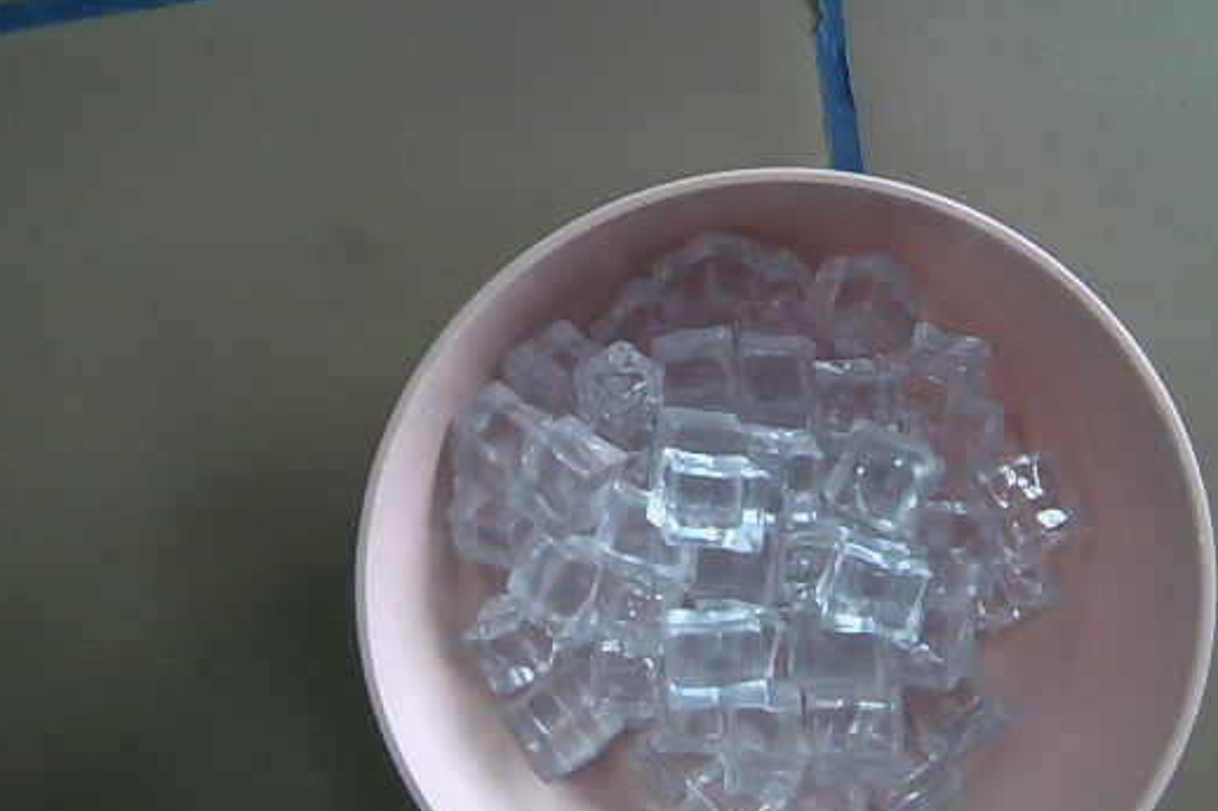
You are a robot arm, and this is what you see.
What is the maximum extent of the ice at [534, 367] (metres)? The longest visible dimension of the ice at [534, 367] is 0.026 meters.
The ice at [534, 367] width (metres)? The width across the ice at [534, 367] works out to 0.019 meters.
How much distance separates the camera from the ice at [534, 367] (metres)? The ice at [534, 367] is at a depth of 0.306 meters.
